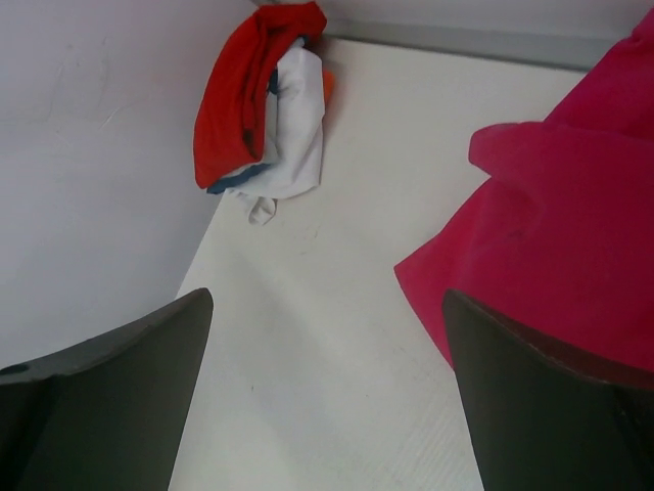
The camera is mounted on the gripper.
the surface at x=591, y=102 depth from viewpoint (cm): 25.5
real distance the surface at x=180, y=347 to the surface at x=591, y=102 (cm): 28.3
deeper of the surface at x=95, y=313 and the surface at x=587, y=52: surface at x=95, y=313
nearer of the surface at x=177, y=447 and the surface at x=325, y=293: surface at x=177, y=447
